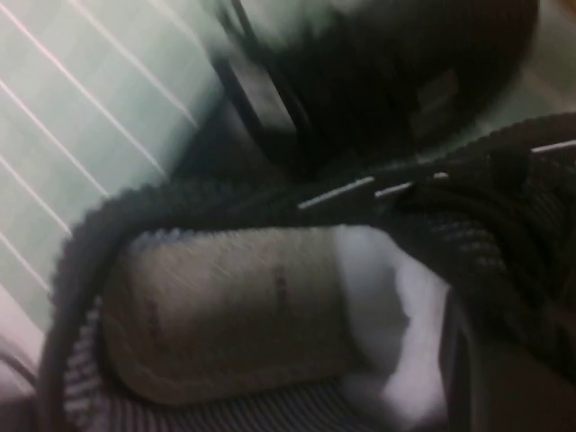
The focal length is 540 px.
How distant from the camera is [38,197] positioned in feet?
1.30

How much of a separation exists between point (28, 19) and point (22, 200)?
0.14 meters

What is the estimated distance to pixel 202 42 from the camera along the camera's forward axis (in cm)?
38.7

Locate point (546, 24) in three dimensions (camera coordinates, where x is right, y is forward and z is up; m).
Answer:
(0.161, 0.338, 0.125)

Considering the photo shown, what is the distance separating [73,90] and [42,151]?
50 millimetres

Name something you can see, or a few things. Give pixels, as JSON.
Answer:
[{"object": "white paper stuffing", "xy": [397, 306]}]

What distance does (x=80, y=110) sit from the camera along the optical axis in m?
0.40

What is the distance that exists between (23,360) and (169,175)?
0.17m

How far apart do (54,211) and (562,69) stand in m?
0.35

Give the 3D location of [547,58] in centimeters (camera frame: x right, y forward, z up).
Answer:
(16.1, 33.8, 10.4)

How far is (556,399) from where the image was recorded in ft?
0.25

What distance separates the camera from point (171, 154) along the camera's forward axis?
377 mm

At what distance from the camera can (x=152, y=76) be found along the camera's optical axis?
0.39 m

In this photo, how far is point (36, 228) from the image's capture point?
0.40 meters

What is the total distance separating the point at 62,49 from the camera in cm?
40.4
